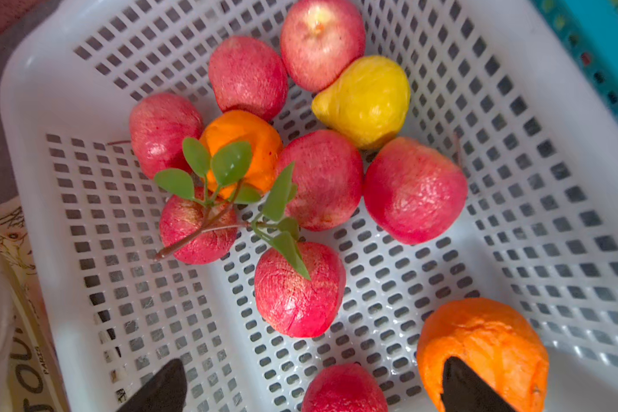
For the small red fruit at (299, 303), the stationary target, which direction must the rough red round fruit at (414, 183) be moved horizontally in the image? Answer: left
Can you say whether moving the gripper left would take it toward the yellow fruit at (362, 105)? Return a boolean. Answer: false
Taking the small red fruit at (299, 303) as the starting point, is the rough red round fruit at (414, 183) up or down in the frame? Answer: up
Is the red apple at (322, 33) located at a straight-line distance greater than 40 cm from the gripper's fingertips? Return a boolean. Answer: false
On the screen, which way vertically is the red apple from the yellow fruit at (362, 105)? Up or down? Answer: up
